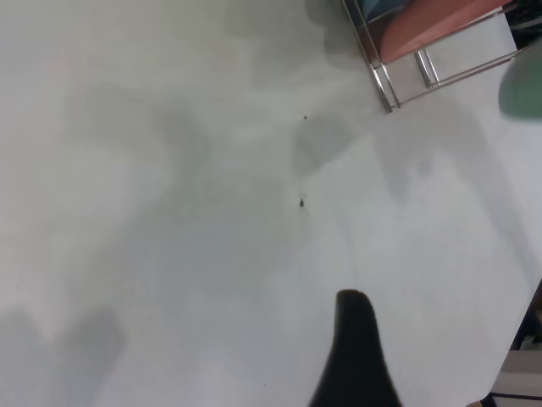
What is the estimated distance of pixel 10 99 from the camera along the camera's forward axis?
0.780 feet

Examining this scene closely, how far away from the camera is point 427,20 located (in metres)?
0.37

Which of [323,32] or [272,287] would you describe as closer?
[272,287]

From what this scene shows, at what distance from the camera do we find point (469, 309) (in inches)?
19.38

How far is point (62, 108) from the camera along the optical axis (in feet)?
0.83

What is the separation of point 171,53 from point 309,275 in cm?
16.6

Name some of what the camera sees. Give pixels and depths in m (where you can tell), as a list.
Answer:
- pink plate [423, 20]: 0.369 m
- wire rack [398, 76]

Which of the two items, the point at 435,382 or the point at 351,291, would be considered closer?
the point at 351,291

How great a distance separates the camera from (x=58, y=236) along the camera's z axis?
241 mm

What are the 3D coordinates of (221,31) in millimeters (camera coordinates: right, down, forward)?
(-35, -113, 332)

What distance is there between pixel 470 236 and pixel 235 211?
0.971 ft

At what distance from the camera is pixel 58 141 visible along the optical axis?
24.9 centimetres

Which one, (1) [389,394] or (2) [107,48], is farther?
(2) [107,48]

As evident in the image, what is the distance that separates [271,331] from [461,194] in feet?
0.94

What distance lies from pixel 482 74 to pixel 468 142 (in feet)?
0.34

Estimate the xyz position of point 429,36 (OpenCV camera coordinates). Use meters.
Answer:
(0.111, -0.125, 0.379)

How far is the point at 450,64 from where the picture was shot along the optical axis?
0.55m

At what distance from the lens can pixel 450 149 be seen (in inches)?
20.38
